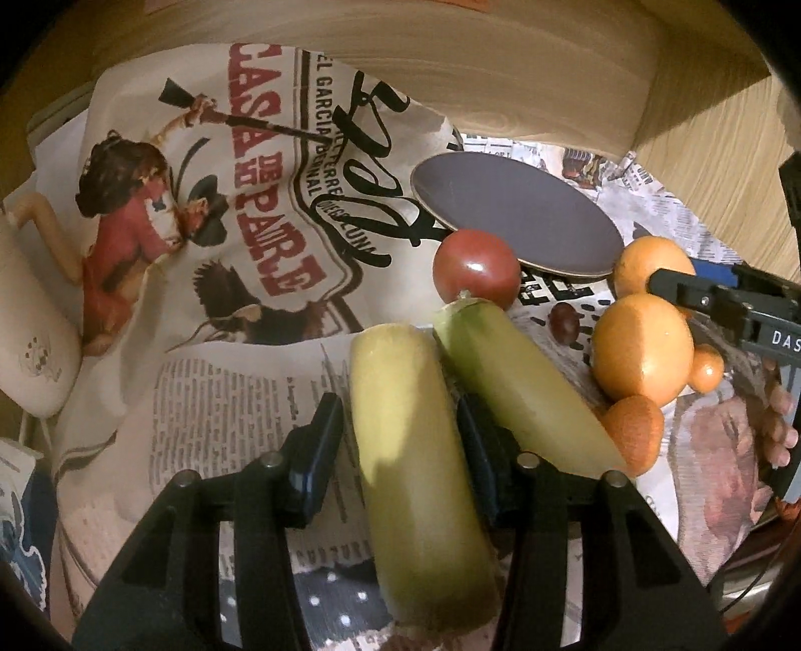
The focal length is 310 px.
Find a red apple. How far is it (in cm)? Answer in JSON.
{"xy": [476, 271], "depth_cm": 14.5}
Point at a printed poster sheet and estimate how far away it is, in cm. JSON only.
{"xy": [226, 226], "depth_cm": 19.7}
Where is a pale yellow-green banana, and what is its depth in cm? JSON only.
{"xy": [416, 461], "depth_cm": 8.1}
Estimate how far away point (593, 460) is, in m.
0.08
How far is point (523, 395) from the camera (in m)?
0.10
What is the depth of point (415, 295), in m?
0.17
